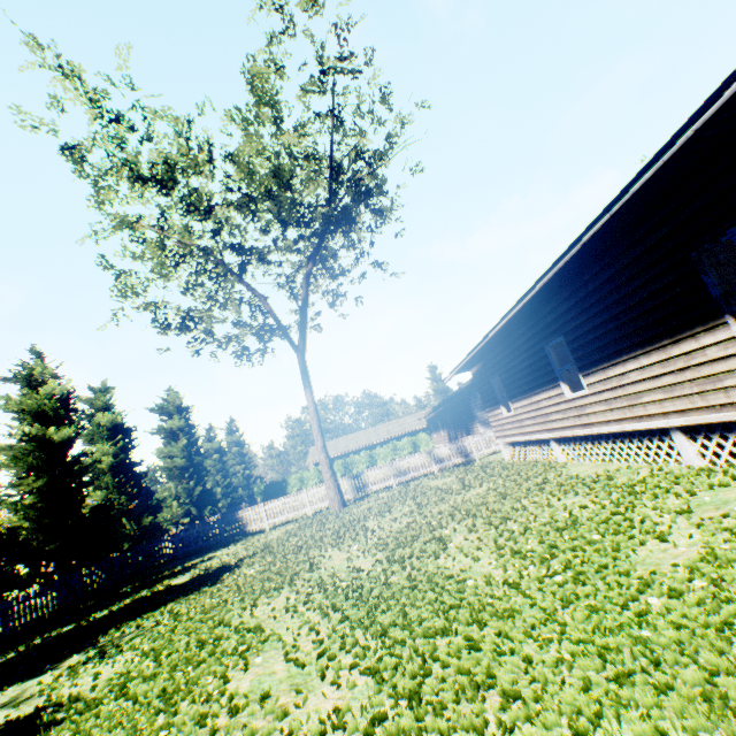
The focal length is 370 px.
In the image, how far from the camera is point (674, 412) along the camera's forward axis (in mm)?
6875

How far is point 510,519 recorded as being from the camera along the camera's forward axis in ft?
24.6

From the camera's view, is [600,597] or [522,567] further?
[522,567]

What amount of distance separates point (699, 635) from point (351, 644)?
3.44 meters

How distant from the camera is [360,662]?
4070mm

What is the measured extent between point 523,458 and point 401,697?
552 inches

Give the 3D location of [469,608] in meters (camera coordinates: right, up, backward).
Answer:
(1.23, -2.92, -4.45)

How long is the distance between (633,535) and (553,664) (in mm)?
2641

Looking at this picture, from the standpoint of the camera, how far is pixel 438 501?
11.7 meters

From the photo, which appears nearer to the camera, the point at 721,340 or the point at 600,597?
the point at 600,597

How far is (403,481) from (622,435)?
14.8 m

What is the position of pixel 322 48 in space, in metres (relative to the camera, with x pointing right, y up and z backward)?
(-2.02, 14.17, -16.34)

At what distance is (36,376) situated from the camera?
1894 centimetres

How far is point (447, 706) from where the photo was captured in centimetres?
301

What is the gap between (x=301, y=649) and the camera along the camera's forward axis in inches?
188

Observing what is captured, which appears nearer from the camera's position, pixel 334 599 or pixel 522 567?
pixel 522 567

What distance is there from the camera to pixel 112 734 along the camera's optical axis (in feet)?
13.5

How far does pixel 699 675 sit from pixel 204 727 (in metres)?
4.49

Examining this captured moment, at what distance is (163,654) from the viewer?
20.4 ft

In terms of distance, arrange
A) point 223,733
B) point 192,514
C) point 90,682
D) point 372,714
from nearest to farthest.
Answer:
1. point 372,714
2. point 223,733
3. point 90,682
4. point 192,514

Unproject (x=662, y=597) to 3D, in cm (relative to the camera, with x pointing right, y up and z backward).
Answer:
(271, -211, -338)

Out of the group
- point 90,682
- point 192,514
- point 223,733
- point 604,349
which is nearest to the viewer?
point 223,733

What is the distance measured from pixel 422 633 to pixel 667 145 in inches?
246
